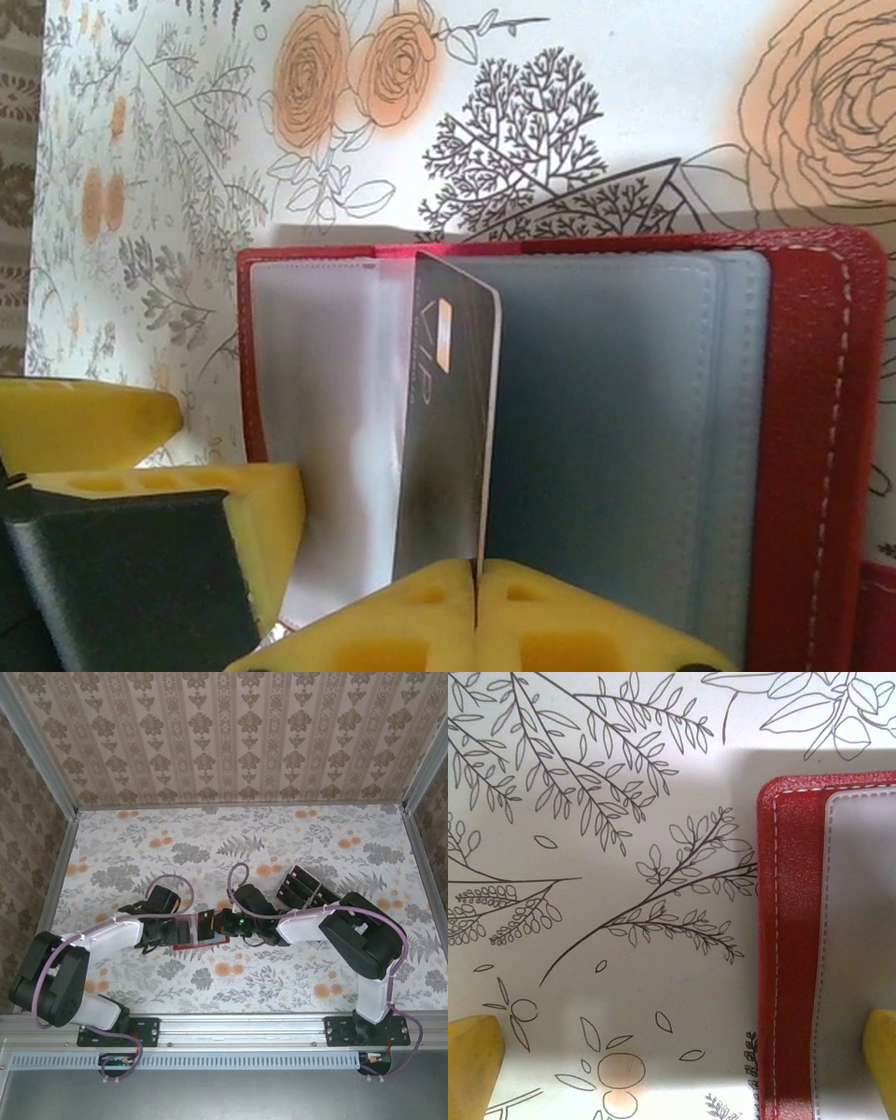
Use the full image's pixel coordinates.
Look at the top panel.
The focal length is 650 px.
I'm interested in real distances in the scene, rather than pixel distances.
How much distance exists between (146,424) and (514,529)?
17.3 centimetres

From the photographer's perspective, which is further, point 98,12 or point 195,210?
point 98,12

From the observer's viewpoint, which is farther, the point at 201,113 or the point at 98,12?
the point at 98,12

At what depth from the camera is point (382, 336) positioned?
0.14m

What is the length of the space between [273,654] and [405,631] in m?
0.01

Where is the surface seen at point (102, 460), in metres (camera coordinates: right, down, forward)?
(-0.120, 0.043, 0.227)

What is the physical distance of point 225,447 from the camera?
219 mm

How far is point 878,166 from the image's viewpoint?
0.261 feet

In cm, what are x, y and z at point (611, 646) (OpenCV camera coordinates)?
(1.8, 3.3, 6.9)

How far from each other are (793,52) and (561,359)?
54 millimetres

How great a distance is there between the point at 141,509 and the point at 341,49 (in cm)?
12.1

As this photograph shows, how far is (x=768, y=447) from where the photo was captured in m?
0.08

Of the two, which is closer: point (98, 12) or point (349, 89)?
point (349, 89)

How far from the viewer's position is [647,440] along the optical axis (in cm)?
9.2

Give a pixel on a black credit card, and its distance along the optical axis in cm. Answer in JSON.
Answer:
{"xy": [448, 430], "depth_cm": 10.3}

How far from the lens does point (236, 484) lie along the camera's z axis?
146 mm

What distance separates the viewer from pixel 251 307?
7.17 inches

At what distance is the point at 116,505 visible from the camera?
0.12m
